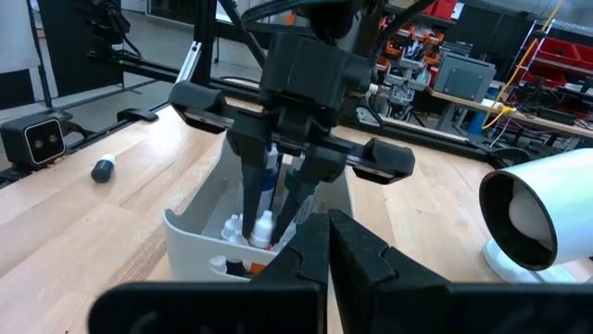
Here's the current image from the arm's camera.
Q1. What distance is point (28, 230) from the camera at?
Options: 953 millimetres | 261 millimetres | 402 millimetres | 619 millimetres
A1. 261 millimetres

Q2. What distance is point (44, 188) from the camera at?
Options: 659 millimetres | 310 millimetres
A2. 310 millimetres

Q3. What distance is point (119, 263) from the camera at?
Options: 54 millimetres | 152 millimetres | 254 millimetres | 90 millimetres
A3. 254 millimetres

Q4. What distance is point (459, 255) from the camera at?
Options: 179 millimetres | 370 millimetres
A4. 370 millimetres

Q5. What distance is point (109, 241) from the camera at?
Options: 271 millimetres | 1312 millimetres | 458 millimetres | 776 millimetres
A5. 271 millimetres

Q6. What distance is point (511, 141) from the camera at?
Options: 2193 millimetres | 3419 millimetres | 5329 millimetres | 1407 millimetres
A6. 3419 millimetres

